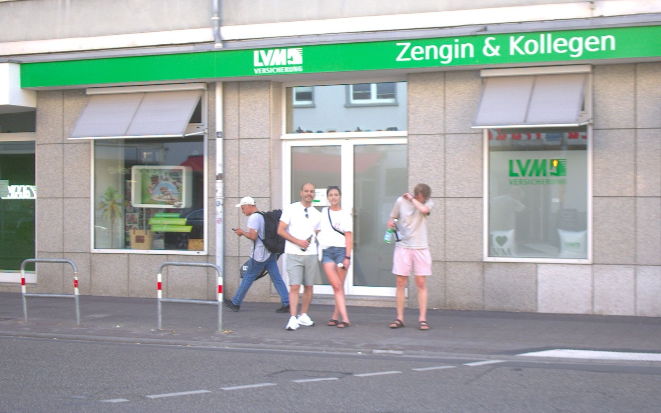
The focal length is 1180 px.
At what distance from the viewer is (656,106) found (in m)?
15.0

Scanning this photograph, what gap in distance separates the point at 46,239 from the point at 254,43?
646 centimetres

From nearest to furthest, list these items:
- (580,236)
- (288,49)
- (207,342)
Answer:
(207,342) < (580,236) < (288,49)

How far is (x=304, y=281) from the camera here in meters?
14.6

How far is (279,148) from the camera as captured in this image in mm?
17350

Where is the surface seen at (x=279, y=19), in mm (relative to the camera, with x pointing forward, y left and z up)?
(17411, 722, 2678)

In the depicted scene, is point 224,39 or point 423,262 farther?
point 224,39

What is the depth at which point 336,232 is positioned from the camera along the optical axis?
47.9 feet

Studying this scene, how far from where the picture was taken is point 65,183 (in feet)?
62.5

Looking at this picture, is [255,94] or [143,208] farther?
[143,208]

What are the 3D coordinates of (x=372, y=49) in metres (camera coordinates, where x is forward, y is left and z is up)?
(16.36, -0.61, 2.11)

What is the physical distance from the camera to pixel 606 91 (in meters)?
15.3

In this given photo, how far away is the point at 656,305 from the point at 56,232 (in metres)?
9.56

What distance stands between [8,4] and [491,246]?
362 inches

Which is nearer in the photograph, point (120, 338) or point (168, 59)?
point (120, 338)

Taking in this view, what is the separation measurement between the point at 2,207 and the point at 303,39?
640 centimetres

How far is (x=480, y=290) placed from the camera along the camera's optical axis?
52.4ft

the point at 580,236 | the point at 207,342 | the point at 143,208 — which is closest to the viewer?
the point at 207,342

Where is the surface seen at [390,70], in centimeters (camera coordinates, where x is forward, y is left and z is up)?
(1613, -84, 180)

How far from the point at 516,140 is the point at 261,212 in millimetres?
3839

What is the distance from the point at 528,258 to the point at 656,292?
5.63 feet

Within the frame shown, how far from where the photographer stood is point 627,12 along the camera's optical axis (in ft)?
49.7

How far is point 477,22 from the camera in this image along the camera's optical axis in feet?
52.6
